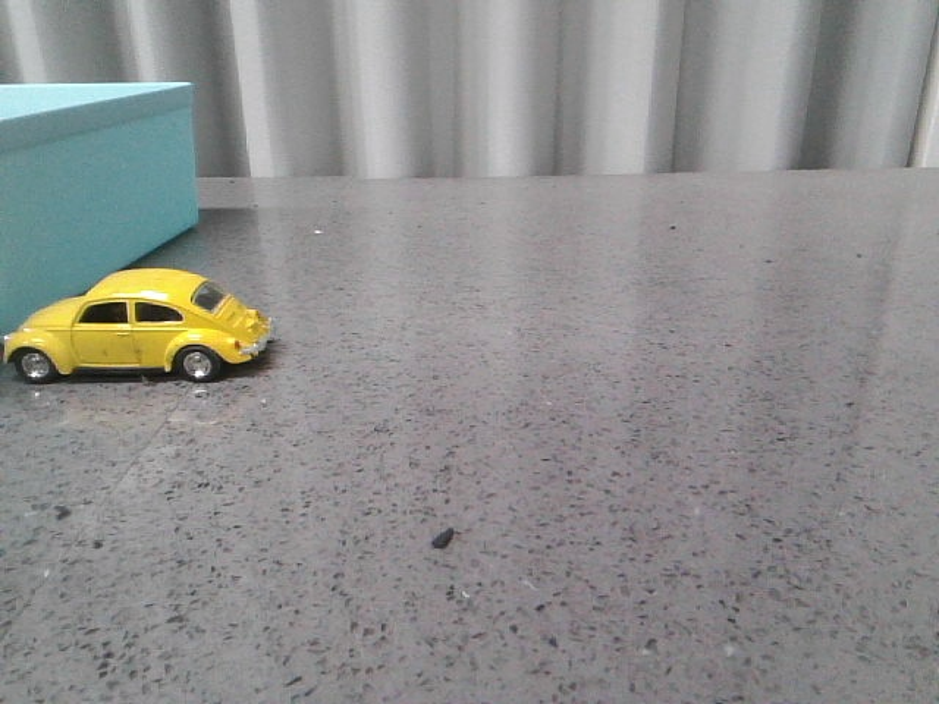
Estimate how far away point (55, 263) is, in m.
0.37
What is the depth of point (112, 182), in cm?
42.8
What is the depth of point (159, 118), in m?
0.48
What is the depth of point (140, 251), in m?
0.47
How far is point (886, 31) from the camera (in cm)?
67.8
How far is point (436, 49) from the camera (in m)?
0.73
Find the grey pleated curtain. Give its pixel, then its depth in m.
(282, 87), 0.708 m
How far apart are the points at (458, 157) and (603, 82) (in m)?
0.17
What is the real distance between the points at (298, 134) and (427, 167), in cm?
13.5
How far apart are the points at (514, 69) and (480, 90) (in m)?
0.06
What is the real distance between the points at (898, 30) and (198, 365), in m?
0.70
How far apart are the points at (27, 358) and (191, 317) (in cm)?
7.1
